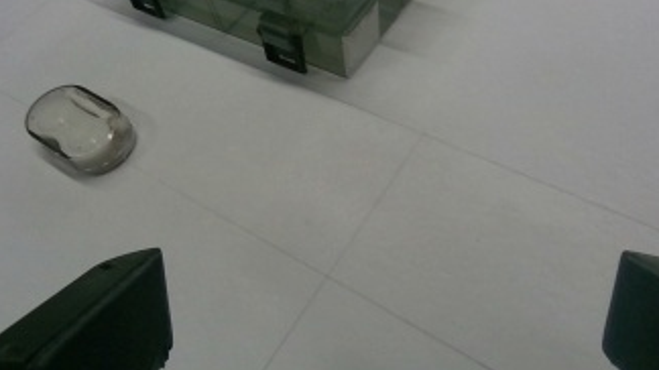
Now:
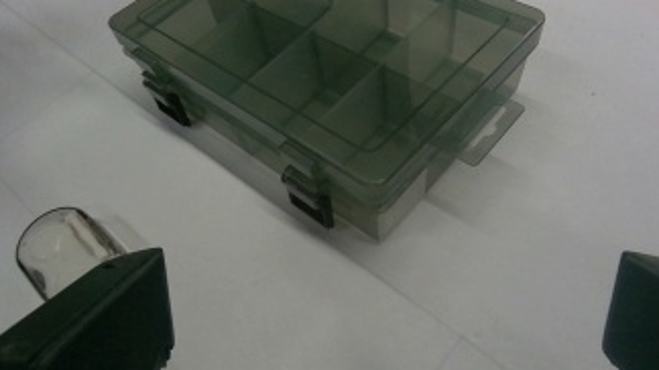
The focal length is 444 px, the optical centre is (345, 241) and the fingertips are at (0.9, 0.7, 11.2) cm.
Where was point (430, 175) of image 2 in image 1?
[382, 16]
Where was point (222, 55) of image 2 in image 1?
out of view
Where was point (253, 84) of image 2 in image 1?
out of view
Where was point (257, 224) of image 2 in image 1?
[240, 83]
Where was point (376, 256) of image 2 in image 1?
[347, 89]
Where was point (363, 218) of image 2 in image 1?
[330, 51]
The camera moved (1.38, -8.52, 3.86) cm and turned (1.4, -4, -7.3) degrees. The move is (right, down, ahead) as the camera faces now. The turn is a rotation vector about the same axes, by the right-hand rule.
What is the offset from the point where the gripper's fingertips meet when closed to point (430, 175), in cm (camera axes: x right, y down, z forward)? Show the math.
Match in image 1: (382, 16)
Lens distortion: small
With the camera's turn undone = (382, 16) rotated by (-1.4, 4, 7.3) degrees = (440, 36)
Disparity in y = 36 - 175 = -139 px
Pixels from centre = 36 - 241 = -205 px
Depth = (focal length × move down - pixels from centre × move ahead) / disparity = (444 × (-8.52) - (-205) × 3.86) / (-139) = (-3782.88 - (-791.3)) / (-139) = -2991.58 / (-139) = 21.5 cm
Right of the camera = (x - centre x) × depth / focal length = (430 - 345) × 21.5 / 444 = 4.1 cm
Down from the camera = (y - centre y) × depth / focal length = (175 - 241) × 21.5 / 444 = -3.2 cm
From the fingertips = (right, down, depth) - fingertips = (4.1, -3.2, 21.5) - (0.9, 0.7, 11.2) = (3.2, -3.9, 10.3) cm
Would closing now pinch that exact spot? no
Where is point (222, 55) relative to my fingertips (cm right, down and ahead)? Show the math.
Match in image 1: out of view, so can't triangulate
Estimated depth ≈ 25.3 cm
Right of the camera = (x - centre x) × depth / focal length = (222 - 345) × 25.3 / 444 = -7.0 cm
Down from the camera = (y - centre y) × depth / focal length = (55 - 241) × 25.3 / 444 = -10.6 cm
From the fingertips = (right, down, depth) - fingertips = (-7.0, -10.6, 25.3) - (0.9, 0.7, 11.2) = (-7.9, -11.3, 14.1) cm
Would closing now pinch that exact spot? no
